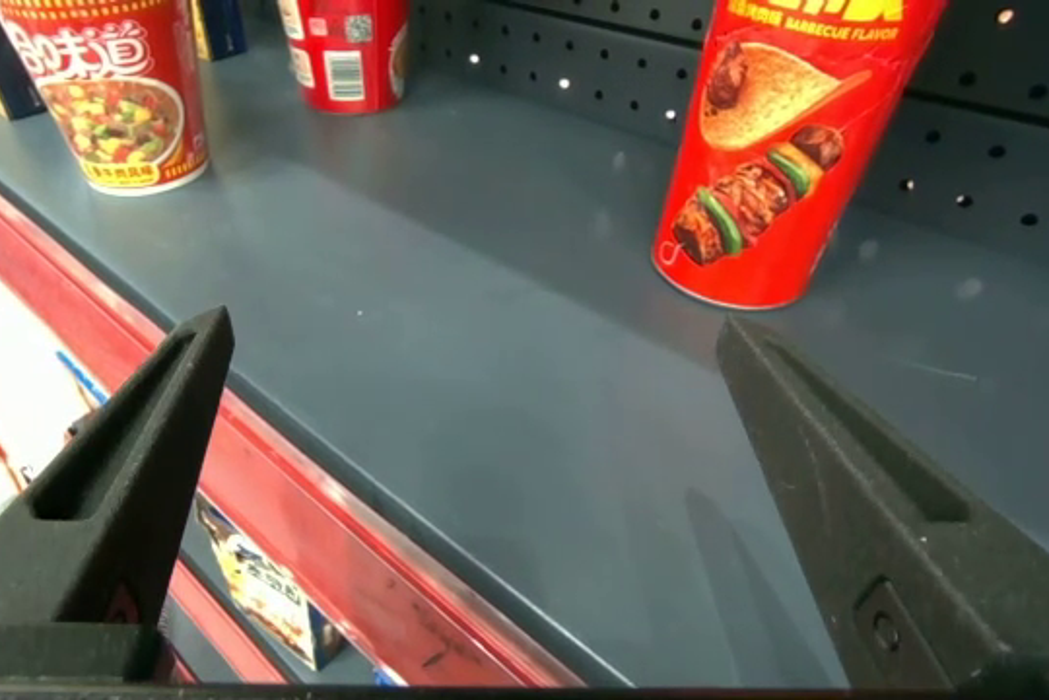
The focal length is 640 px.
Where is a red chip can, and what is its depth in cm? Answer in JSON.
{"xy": [107, 49], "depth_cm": 26.1}
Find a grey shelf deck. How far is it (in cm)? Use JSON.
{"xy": [473, 358], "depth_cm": 22.5}
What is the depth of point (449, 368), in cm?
22.2
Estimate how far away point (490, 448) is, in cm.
19.8
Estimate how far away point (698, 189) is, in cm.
22.4
